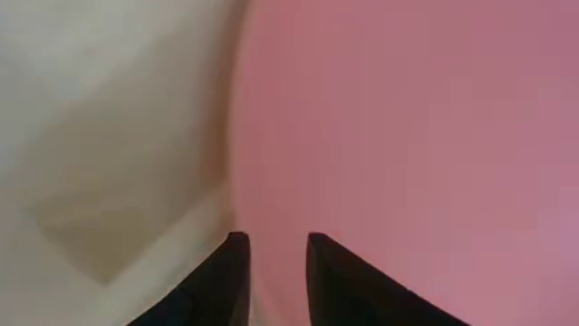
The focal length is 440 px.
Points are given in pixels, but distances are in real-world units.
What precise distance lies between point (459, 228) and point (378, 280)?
114 mm

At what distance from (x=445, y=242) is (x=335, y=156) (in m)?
0.06

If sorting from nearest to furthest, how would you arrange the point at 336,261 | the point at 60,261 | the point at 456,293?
the point at 336,261, the point at 60,261, the point at 456,293

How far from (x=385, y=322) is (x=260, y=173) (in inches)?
3.12

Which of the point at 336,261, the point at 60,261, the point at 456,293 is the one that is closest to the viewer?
the point at 336,261

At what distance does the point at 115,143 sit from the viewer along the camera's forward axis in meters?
0.12

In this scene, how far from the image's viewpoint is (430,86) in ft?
0.55

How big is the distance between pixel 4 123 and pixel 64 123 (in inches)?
0.58

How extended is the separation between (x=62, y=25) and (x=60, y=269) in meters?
0.07

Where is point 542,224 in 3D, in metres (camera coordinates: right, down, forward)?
(0.109, 0.027, 0.204)

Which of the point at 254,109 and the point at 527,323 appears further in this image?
the point at 527,323

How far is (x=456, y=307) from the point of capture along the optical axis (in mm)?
185

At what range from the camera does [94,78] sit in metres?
0.12

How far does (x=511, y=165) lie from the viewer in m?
0.19

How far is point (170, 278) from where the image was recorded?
5.19 inches

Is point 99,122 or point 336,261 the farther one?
point 99,122

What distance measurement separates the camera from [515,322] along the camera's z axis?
0.664ft

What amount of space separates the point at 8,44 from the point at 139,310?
8.3 cm

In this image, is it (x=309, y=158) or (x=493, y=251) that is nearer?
(x=309, y=158)

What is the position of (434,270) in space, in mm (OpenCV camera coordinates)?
(56, 42, 178)

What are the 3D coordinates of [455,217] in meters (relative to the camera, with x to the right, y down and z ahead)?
(0.064, 0.021, 0.180)

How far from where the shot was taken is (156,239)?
0.422 feet

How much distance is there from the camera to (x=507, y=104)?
0.612 ft
